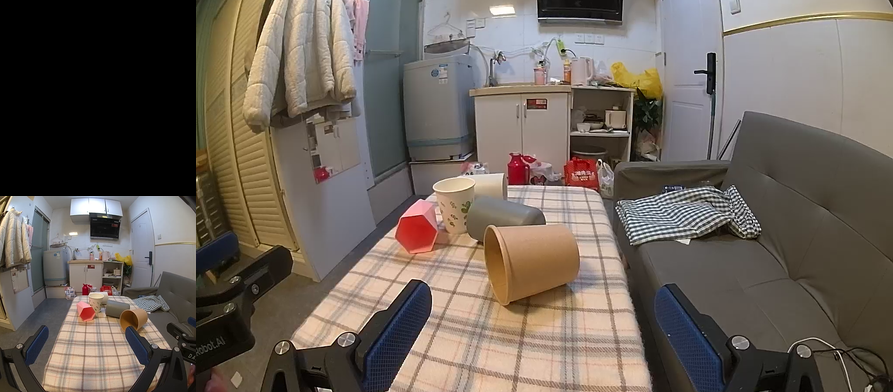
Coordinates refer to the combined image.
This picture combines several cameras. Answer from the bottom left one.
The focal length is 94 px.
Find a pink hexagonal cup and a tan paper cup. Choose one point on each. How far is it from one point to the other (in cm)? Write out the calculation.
Pink hexagonal cup: pixel (85, 311), depth ~ 36.8 cm
Tan paper cup: pixel (134, 319), depth ~ 35.0 cm
Gap across the image ~ 20.7 cm
Depth gap = 36.8 - 35.0 = 1.8 cm
Distance = sqrt(gap across the image**2 + depth gap**2) = sqrt(20.7**2 + 1.8**2) = 20.8 cm
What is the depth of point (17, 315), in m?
1.001
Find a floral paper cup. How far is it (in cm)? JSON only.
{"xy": [95, 302], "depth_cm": 41.7}
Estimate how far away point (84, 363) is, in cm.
20.1
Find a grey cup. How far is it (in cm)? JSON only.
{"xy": [116, 308], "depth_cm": 37.9}
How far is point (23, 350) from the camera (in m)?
0.057
